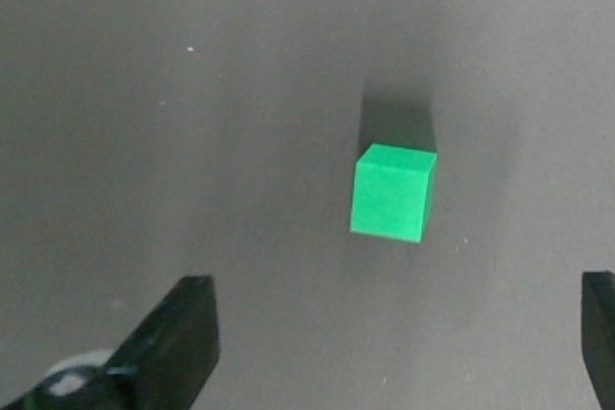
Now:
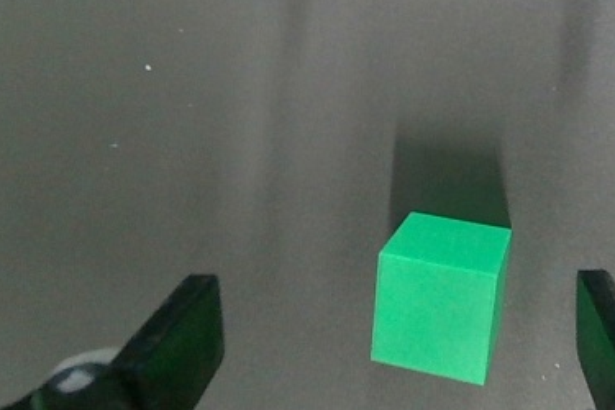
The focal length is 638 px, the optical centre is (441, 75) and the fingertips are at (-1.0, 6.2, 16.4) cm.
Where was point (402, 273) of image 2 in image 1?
[370, 175]
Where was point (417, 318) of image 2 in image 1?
[379, 204]
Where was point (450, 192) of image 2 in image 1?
[398, 128]
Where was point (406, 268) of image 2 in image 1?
[372, 172]
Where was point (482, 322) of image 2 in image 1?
[419, 203]
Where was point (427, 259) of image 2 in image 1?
[385, 166]
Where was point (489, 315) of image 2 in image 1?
[423, 199]
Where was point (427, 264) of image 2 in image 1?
[385, 169]
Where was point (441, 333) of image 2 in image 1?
[394, 212]
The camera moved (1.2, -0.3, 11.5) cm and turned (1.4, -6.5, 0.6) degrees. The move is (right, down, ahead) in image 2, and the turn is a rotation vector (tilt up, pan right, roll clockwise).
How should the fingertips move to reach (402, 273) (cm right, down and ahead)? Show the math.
Match in image 1: (370, 175)
Lens distortion: small
Corrected for the turn = (370, 175) rotated by (-1.4, 6.5, -0.6) degrees = (444, 191)
Shift in y = 191 - 273 = -82 px
Pixels from centre = 191 - 75 = 116 px
Depth = (focal length * move down - pixels from centre * move ahead) / shift = (638 * (-0.3) - 116 * 11.5) / (-82) = (-191.4 - 1334) / (-82) = -1525.4 / (-82) = 18.6 cm
Right of the camera = (x - centre x) * depth / focal length = (402 - 441) * 18.6 / 638 = -1.1 cm
Down from the camera = (y - centre y) * depth / focal length = (273 - 75) * 18.6 / 638 = 5.8 cm
Offset = (right, down, depth) - fingertips = (-1.1, 5.8, 18.6) - (-1.0, 6.2, 16.4) = (-0.1, -0.4, 2.2) cm
Between the fingers? no
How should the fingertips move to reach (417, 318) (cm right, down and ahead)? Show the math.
Match in image 1: (379, 204)
Lens distortion: small
Corrected for the turn = (379, 204) rotated by (-1.4, 6.5, -0.6) degrees = (453, 220)
Shift in y = 220 - 318 = -98 px
Pixels from centre = 220 - 75 = 145 px
Depth = (focal length * move down - pixels from centre * move ahead) / shift = (638 * (-0.3) - 145 * 11.5) / (-98) = (-191.4 - 1667.5) / (-98) = -1858.9 / (-98) = 19.0 cm
Right of the camera = (x - centre x) * depth / focal length = (417 - 441) * 19.0 / 638 = -0.7 cm
Down from the camera = (y - centre y) * depth / focal length = (318 - 75) * 19.0 / 638 = 7.2 cm
Offset = (right, down, depth) - fingertips = (-0.7, 7.2, 19.0) - (-1.0, 6.2, 16.4) = (0.3, 1.0, 2.6) cm
Between the fingers? no
